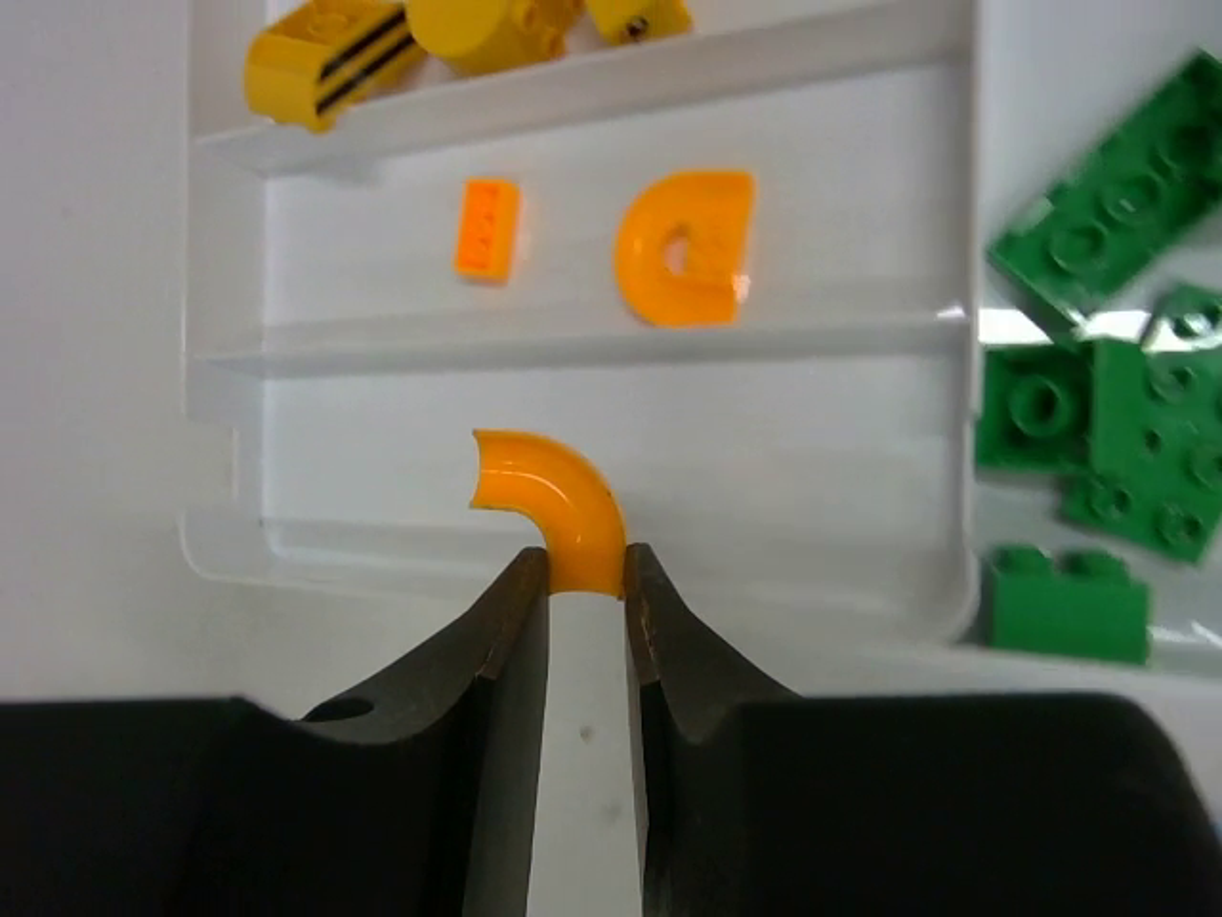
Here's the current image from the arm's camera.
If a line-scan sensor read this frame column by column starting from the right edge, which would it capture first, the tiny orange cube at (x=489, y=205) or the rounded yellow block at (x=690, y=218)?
The rounded yellow block

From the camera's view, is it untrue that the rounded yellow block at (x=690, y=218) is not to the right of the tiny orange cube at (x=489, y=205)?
Yes

